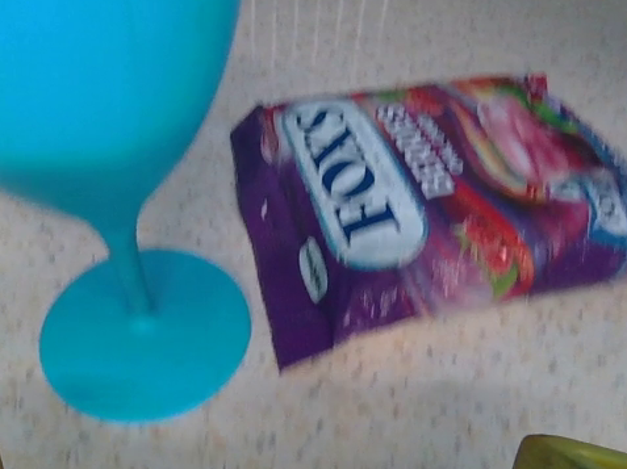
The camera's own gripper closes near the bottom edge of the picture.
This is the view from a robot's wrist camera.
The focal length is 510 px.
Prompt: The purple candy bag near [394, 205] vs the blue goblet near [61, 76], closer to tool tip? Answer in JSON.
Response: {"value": "blue goblet"}

